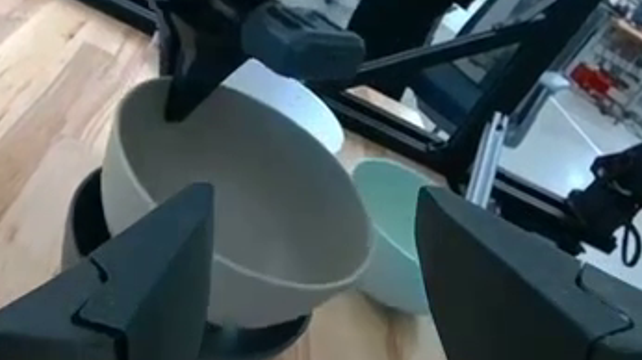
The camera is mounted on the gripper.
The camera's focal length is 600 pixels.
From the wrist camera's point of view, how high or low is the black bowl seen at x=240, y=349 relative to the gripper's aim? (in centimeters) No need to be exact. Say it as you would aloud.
down fifteen centimetres
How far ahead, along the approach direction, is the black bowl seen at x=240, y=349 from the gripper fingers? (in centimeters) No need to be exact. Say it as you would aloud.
thirteen centimetres
